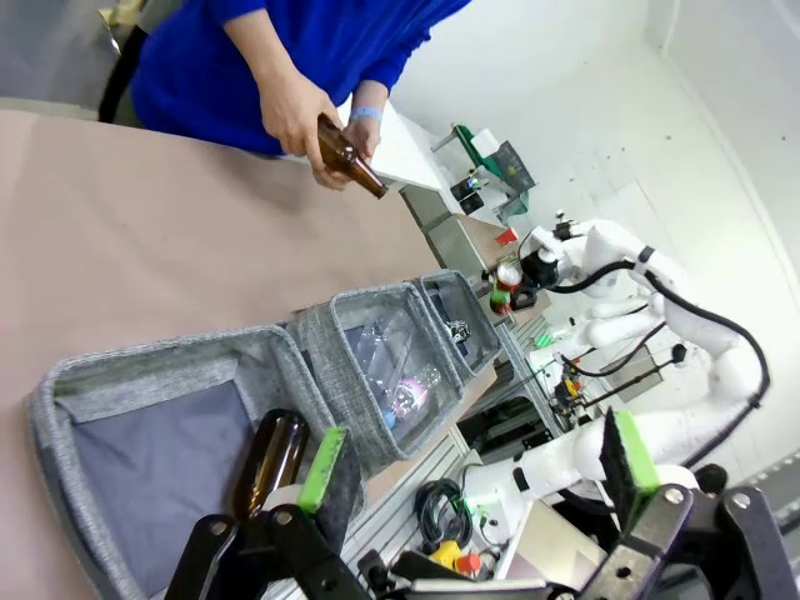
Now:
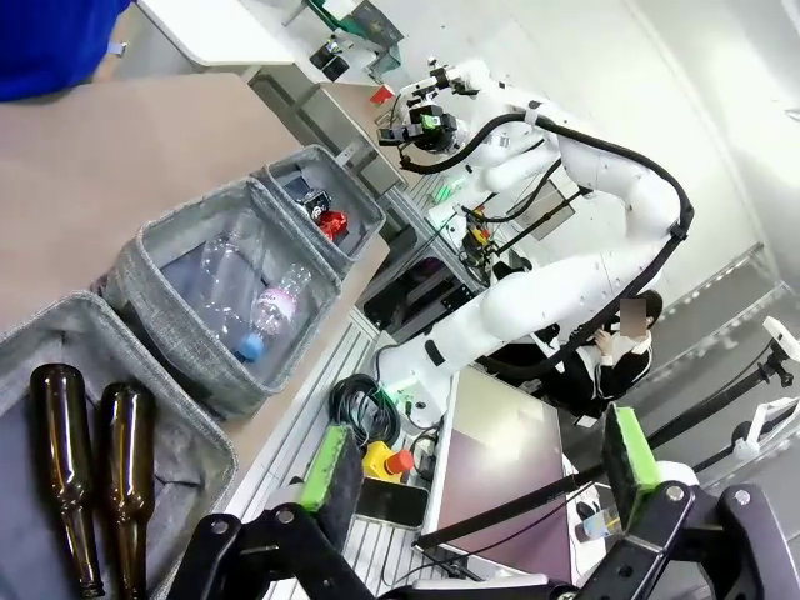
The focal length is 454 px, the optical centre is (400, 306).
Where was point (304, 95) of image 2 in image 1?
[433, 221]
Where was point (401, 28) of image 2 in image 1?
[533, 175]
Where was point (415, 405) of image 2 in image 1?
[489, 521]
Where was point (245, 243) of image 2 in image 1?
[392, 337]
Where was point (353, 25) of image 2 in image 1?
[493, 165]
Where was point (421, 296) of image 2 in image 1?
[501, 434]
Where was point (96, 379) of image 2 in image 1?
[259, 402]
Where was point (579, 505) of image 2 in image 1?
out of view
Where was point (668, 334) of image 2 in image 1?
hidden
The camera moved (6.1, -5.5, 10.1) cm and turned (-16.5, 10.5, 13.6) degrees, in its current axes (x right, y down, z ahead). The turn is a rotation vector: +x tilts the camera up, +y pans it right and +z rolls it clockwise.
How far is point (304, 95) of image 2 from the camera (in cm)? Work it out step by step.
Same point in image 1: (433, 221)
Lens distortion: too large to triangulate
Depth by eye ≈ 283.4 cm
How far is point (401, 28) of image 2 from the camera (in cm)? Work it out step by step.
Same point in image 1: (533, 175)
Lens distortion: too large to triangulate
Depth by eye ≈ 282.1 cm
